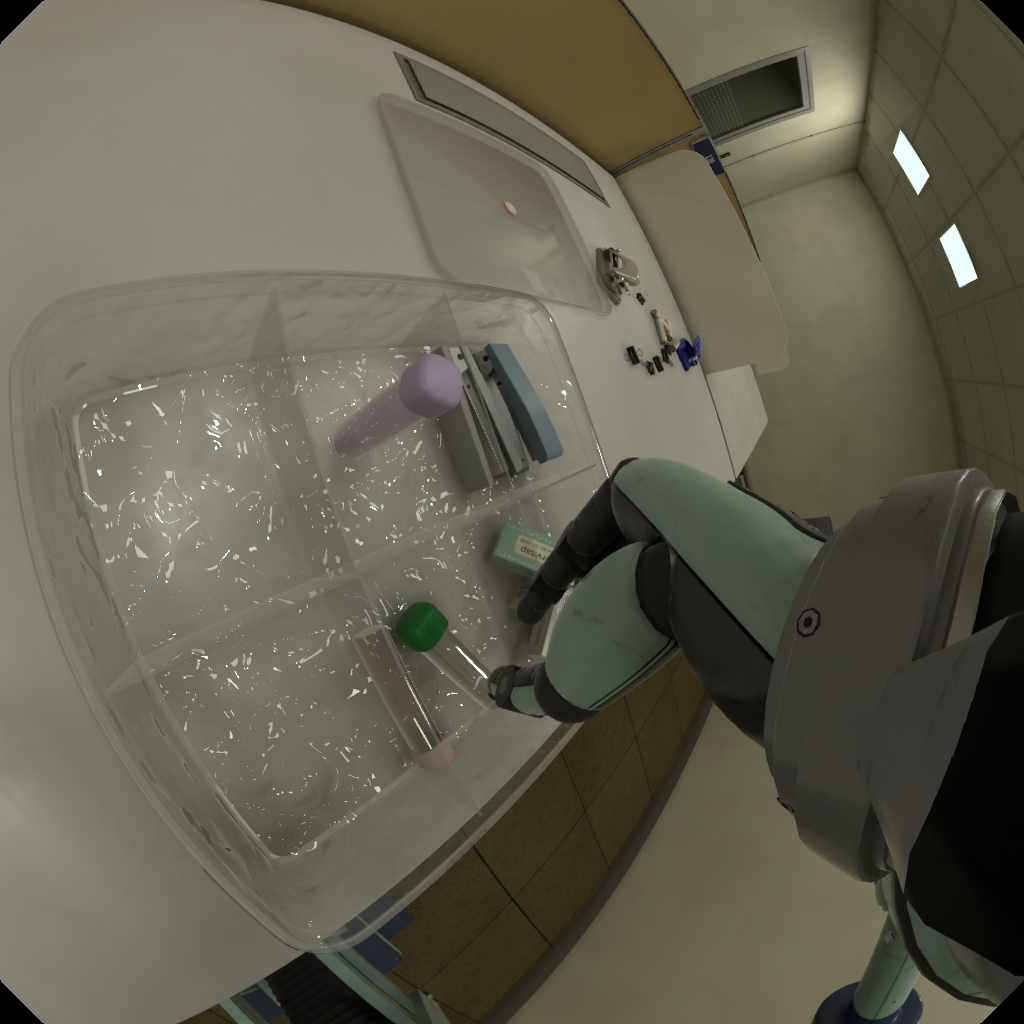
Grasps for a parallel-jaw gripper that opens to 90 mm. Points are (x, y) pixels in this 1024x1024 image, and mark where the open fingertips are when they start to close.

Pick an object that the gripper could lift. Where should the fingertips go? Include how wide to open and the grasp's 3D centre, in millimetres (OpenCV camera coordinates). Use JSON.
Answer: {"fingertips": [[389, 597], [428, 653]], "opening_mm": 38, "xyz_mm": [-54, 60, 208]}

